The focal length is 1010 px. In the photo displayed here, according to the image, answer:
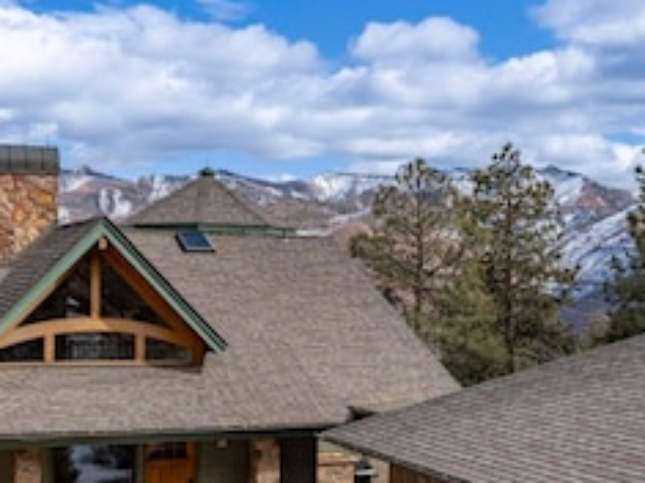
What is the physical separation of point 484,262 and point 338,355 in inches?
520

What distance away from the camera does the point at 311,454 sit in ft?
69.1

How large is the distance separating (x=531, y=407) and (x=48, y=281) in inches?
358

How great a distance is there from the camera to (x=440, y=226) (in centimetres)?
3623

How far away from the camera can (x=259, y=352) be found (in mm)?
21750

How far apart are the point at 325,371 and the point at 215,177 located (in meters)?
9.92

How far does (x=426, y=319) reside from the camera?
115 feet

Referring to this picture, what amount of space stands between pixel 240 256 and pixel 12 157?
21.6 feet

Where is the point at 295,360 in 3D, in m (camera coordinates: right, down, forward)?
(-0.61, 2.59, 21.71)

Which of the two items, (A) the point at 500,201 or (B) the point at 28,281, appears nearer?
(B) the point at 28,281

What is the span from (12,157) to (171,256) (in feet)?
17.1

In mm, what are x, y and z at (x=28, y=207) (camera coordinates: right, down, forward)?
(-6419, -729, 21993)

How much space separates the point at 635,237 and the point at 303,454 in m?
16.6

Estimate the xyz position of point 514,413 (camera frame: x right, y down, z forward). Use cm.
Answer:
(306, 276, 1620)

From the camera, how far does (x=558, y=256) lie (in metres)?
35.7

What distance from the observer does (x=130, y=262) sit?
19.7 meters

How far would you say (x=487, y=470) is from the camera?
47.2 ft

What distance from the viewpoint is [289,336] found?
23665 millimetres

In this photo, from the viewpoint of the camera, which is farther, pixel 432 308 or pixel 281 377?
pixel 432 308

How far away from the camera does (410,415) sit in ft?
58.7

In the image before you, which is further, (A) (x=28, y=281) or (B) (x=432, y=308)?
(B) (x=432, y=308)
